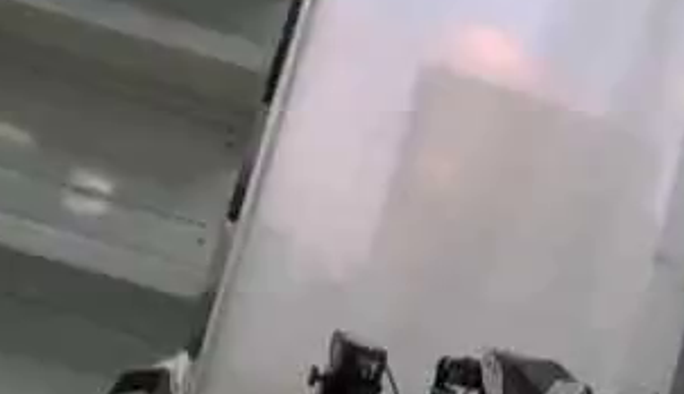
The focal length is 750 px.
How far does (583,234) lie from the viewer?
68.83 inches

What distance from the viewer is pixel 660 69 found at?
1.807m

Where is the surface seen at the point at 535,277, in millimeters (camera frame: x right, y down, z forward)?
(440, 184, 1722)

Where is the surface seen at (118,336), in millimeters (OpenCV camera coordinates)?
(-412, 257, 1366)

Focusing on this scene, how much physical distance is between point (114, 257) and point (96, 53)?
0.437 m

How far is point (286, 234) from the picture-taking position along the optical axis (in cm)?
160.8

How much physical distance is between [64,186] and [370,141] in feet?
2.147

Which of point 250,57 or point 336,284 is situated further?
point 336,284

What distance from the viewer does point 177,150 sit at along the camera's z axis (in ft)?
4.731

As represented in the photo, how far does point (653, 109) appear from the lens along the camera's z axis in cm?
179.6

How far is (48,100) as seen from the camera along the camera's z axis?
1423 millimetres

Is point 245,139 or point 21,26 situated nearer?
point 21,26

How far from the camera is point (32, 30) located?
125.3cm

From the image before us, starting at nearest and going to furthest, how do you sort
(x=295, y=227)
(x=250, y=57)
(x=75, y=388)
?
(x=250, y=57) < (x=75, y=388) < (x=295, y=227)

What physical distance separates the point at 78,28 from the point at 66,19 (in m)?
0.028

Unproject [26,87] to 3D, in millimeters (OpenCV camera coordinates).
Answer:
(-605, -209, 1420)

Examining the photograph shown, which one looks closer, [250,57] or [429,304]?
[250,57]

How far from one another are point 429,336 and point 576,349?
0.353 m

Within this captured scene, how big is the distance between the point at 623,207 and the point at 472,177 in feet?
1.226

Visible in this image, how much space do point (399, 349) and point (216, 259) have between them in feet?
2.604

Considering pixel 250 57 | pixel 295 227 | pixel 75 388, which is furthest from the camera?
pixel 295 227

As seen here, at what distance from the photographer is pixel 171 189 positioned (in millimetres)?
1432

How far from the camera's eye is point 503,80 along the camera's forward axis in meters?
1.747
